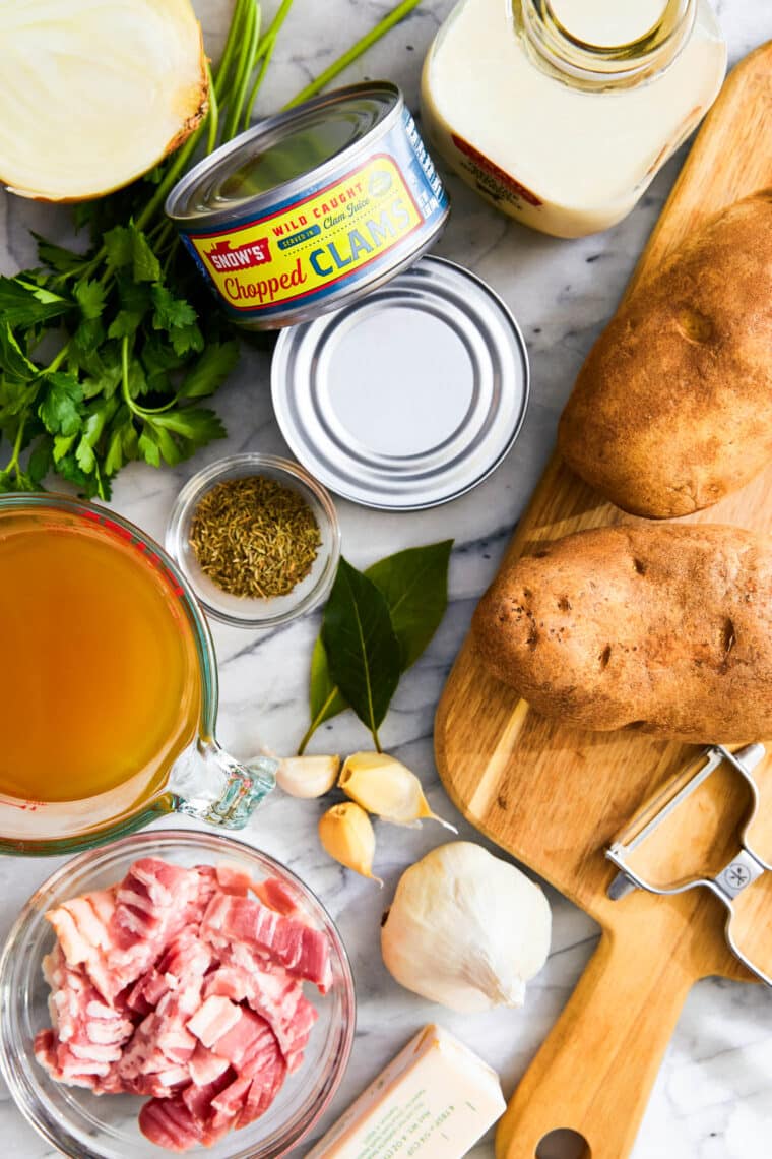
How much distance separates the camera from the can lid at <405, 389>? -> About 519 millimeters
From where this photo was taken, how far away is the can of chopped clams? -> About 451 millimeters
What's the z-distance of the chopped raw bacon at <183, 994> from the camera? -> About 495 millimeters
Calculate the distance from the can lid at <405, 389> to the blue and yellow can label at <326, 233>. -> About 77 millimeters
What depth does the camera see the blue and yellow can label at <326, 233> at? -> About 458 millimeters
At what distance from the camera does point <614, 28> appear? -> About 448 millimeters
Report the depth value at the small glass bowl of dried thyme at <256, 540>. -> About 520 millimeters
